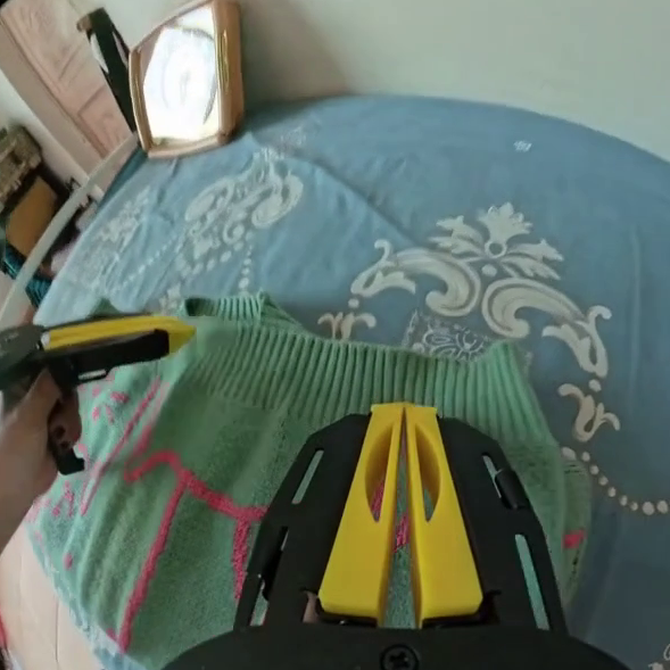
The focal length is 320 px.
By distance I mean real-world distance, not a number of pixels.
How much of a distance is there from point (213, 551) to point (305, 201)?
0.459 meters

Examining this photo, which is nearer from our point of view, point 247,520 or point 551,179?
point 247,520

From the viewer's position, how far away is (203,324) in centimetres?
36.9

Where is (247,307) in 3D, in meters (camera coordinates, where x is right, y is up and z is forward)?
(-0.103, 0.034, 0.380)

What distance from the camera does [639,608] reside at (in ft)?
0.364

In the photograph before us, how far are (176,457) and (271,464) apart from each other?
10.4 centimetres

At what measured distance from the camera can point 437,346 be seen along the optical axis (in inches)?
11.88

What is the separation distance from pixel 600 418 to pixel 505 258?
19.8 cm

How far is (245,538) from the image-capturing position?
21.7 cm

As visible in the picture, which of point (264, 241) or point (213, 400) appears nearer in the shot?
point (213, 400)

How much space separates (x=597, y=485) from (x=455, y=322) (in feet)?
0.680

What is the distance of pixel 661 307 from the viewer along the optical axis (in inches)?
9.29

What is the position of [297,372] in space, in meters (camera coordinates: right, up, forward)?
(-0.035, -0.033, 0.293)

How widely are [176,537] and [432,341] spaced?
0.980 ft

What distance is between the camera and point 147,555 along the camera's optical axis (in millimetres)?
218

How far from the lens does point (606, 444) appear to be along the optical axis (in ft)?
0.655

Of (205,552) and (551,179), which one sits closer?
(205,552)

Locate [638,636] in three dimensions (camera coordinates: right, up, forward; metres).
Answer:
(0.250, -0.240, 0.096)

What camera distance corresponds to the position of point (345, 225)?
0.424 meters

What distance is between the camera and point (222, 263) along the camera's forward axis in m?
0.480

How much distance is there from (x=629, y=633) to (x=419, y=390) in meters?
0.297
